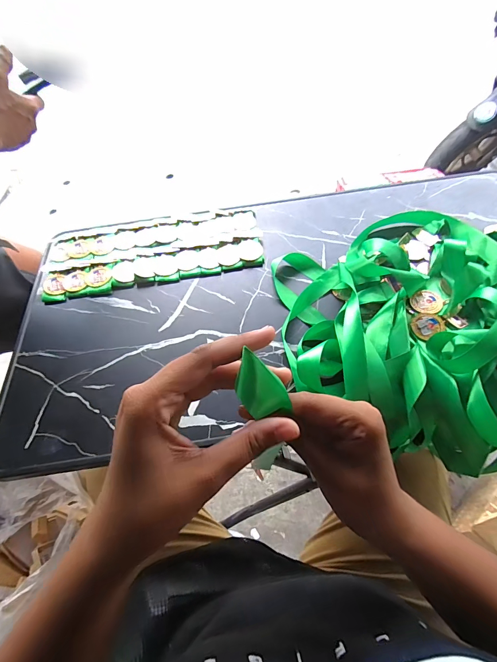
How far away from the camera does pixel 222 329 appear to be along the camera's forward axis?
0.430 metres

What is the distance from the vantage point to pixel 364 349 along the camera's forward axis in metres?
0.351

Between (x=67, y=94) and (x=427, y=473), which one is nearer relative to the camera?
(x=427, y=473)

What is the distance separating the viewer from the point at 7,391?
0.403 metres

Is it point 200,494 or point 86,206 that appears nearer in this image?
point 200,494

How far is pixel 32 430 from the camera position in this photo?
1.214 ft

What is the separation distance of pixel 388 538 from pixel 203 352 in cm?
17.4

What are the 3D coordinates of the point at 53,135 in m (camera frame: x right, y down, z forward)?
(-1.151, -1.154, 1.970)

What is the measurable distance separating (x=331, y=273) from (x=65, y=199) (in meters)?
2.006

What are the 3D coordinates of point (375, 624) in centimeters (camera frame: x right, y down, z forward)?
(8.6, 20.1, 22.8)

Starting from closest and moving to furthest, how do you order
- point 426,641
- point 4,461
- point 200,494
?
point 200,494
point 426,641
point 4,461

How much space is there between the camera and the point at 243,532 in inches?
35.23

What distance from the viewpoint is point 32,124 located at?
0.475 meters

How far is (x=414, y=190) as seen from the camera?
0.567 metres

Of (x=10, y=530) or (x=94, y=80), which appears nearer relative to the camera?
(x=10, y=530)

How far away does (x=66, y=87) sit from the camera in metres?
1.912

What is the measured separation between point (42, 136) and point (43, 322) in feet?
6.799

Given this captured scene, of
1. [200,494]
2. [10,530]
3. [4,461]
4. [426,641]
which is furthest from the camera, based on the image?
[10,530]

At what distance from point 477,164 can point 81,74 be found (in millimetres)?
2180

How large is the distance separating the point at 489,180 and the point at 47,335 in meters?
0.729

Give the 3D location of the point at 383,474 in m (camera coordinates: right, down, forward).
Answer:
(0.086, 0.092, 0.215)

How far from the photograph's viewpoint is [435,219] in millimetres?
490

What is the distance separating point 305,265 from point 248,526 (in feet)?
2.488
